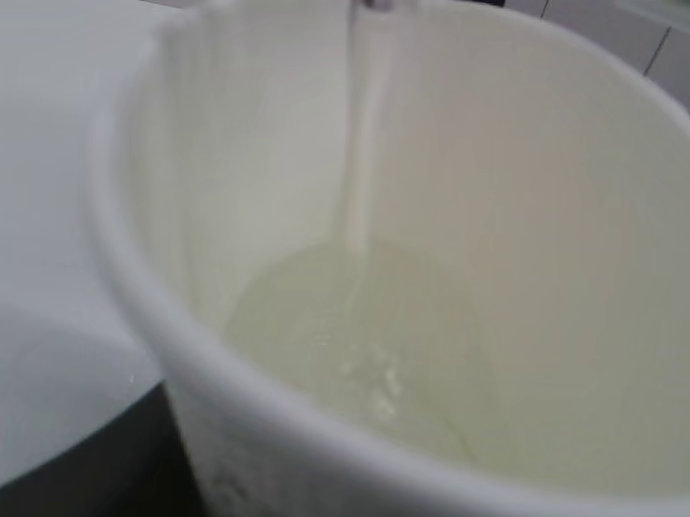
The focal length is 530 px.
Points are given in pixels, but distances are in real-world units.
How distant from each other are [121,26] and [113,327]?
0.266m

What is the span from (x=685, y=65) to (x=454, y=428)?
1.984 ft

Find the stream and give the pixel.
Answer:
(361, 162)

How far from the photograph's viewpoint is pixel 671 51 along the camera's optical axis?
571 mm

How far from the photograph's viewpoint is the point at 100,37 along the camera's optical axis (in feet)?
1.194

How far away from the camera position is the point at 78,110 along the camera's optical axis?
0.981 ft

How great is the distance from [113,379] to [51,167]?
0.129 metres

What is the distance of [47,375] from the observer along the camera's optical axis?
0.187 m

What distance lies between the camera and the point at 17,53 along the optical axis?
0.334 m

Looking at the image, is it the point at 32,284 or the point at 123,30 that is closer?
the point at 32,284

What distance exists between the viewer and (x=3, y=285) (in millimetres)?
210

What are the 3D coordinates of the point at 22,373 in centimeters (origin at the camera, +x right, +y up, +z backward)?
(-11.2, -4.6, -18.6)

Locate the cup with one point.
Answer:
(141, 292)

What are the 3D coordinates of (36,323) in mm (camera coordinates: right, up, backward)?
(-116, -31, -200)

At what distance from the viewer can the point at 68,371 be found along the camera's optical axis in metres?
0.189

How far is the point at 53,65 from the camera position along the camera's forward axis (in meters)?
0.329

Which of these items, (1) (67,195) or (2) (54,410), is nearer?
(2) (54,410)

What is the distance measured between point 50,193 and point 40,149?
36 millimetres
